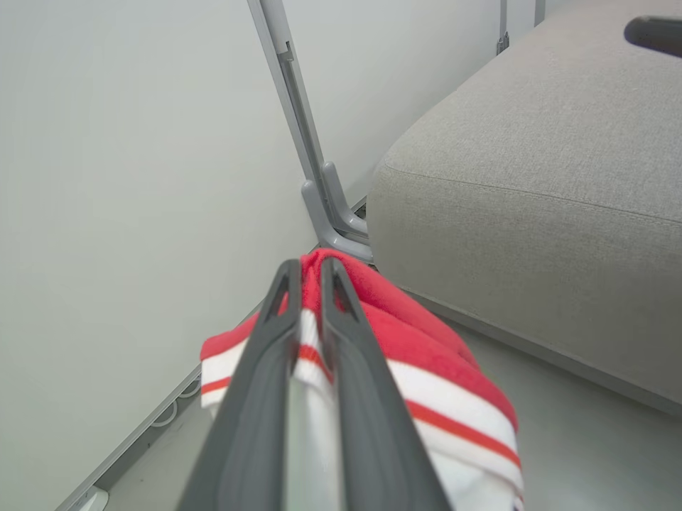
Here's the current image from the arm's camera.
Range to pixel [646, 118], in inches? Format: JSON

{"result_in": 15.8}

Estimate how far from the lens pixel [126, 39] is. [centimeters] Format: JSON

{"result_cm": 43.2}

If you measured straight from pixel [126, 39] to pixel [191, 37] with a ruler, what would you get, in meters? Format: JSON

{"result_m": 0.098}

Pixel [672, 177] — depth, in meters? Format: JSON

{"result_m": 0.341}

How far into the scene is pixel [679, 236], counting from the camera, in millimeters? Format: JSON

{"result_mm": 324}

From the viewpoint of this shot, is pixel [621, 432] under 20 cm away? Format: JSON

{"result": false}

